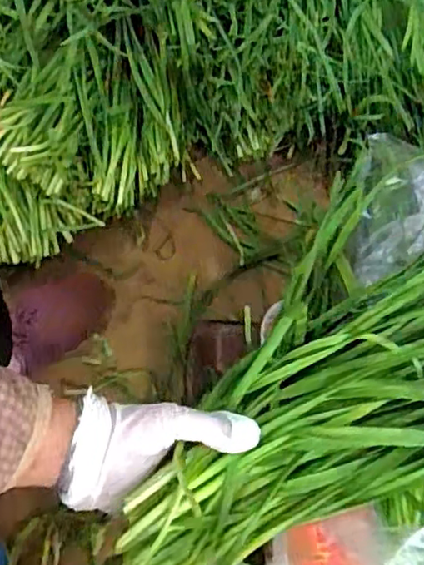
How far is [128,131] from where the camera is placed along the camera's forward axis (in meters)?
0.74

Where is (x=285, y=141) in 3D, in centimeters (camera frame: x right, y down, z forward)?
(10.4, -20.5, 82.5)

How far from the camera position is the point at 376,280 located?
0.49m

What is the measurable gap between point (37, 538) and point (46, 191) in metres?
0.38

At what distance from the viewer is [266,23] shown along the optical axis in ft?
2.11

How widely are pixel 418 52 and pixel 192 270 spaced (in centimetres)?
42.4

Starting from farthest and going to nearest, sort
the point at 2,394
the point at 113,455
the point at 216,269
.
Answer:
the point at 216,269, the point at 113,455, the point at 2,394

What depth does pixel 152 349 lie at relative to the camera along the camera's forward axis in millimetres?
759

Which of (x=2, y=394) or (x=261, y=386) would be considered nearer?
(x=2, y=394)

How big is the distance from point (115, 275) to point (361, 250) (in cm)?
37.1

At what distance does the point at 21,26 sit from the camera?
25.80 inches

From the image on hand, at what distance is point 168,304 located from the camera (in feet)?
2.57

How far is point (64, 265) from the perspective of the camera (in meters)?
0.78

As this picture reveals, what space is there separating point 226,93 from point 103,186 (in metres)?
0.20

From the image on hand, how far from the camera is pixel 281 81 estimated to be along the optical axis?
731 millimetres

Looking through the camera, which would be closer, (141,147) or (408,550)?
(408,550)

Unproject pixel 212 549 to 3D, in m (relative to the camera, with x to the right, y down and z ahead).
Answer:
(0.000, 0.160, 0.406)

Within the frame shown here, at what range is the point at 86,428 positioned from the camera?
0.41 metres

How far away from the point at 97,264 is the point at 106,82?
23.6 centimetres

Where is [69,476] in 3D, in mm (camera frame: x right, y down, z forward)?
(-90, 117, 402)

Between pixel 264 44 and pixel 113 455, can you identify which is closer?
pixel 113 455

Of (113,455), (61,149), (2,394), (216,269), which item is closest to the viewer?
(2,394)

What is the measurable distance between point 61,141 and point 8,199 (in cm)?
9.1
